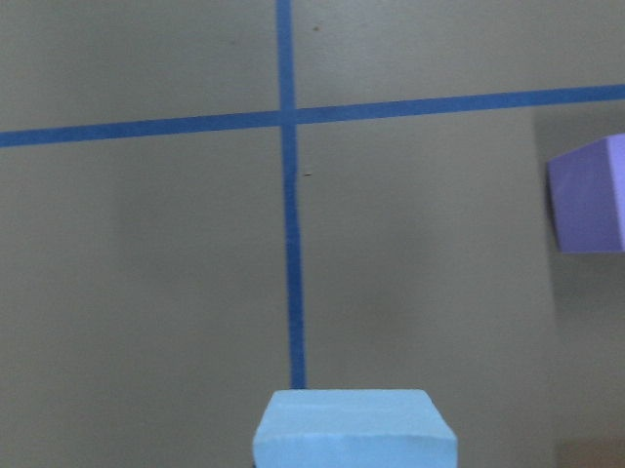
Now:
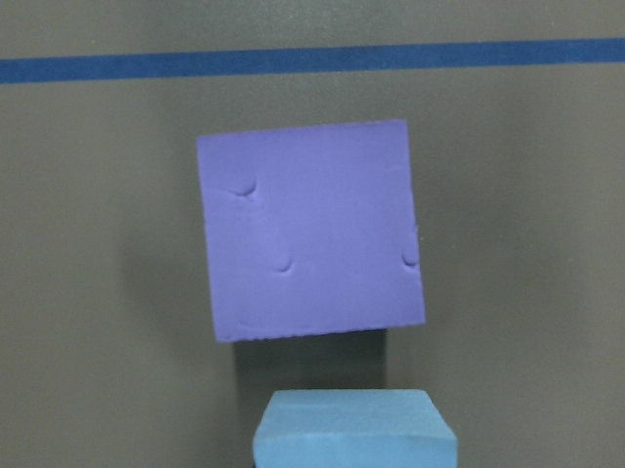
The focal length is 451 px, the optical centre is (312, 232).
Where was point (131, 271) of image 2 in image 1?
[488, 244]
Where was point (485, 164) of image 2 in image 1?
out of view
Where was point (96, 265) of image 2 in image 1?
[465, 241]
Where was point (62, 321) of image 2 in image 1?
[445, 279]
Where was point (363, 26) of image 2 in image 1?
[618, 84]
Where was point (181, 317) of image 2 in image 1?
[522, 271]
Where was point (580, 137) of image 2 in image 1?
out of view
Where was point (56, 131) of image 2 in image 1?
[435, 158]
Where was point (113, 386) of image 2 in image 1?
[481, 320]
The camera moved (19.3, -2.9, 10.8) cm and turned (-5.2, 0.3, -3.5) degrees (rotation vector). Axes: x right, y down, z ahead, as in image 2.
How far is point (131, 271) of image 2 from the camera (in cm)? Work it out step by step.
Same point in image 1: (488, 244)
Lens distortion: small
Without the rotation = (488, 244) rotated by (5.2, -0.3, 3.5) degrees = (486, 214)
Shift in x = 486 - 131 = 355 px
Pixels from centre = 486 - 312 = 174 px
Depth = (focal length × move right - pixels from centre × move ahead) / shift = (451 × 19.3 - 174 × 10.8) / 355 = (8704.3 - 1879.2) / 355 = 6825.1 / 355 = 19.2 cm
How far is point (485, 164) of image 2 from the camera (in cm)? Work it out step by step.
Same point in image 1: out of view, so can't triangulate
Estimated depth ≈ 19.2 cm
